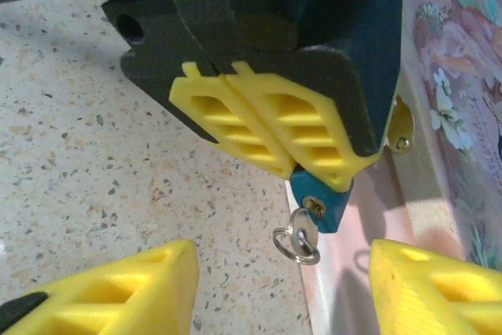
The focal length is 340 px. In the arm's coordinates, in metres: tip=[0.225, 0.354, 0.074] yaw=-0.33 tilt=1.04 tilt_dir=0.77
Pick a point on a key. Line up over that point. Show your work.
Key: pixel (300, 228)
Going straight down, the gripper lands at: (188, 265)
Gap right in the image ~ 0.012 m
Gap up in the image ~ 0.009 m
Image right, in the arm's axes = (cos(yaw), sin(yaw)) = (cos(-0.33), sin(-0.33)) = (0.946, -0.324)
Image up, in the arm's axes = (-sin(yaw), cos(yaw)) = (0.324, 0.946)
Move = gap right * image right + gap up * image up = 0.012 * (0.946, -0.324) + 0.009 * (0.324, 0.946) = (0.014, 0.005) m
Goal = tip + move = (0.225, 0.354) + (0.014, 0.005) = (0.239, 0.359) m
Length of the move = sqrt(0.014**2 + 0.005**2) = 0.015 m
Lined up to begin with (within 0.02 m)? 0.015 < 0.02, so yes
